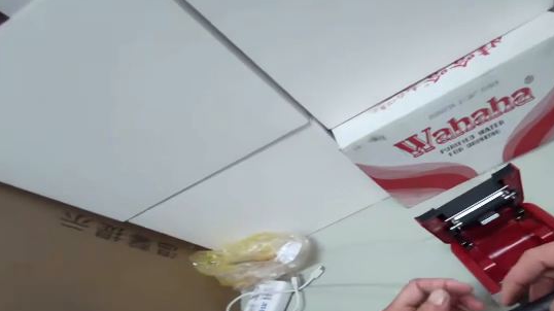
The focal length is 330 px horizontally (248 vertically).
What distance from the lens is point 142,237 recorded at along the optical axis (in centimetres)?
61.6

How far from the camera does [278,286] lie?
546mm

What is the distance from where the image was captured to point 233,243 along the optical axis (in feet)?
2.079

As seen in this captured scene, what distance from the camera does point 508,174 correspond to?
0.902 ft

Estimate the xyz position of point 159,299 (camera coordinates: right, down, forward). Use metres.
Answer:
(-0.171, 0.270, 0.518)

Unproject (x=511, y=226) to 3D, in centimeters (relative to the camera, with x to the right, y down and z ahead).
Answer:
(26.1, 9.3, 31.3)

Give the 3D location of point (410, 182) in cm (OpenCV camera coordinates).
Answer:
(18.6, 3.9, 47.4)

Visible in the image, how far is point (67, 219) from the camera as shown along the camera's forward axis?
1.851 ft

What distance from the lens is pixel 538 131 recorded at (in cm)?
42.0

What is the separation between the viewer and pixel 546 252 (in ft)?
0.449

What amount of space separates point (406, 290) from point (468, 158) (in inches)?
12.46

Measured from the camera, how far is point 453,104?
401mm

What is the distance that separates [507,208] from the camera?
321 mm

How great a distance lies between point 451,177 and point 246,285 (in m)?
0.424
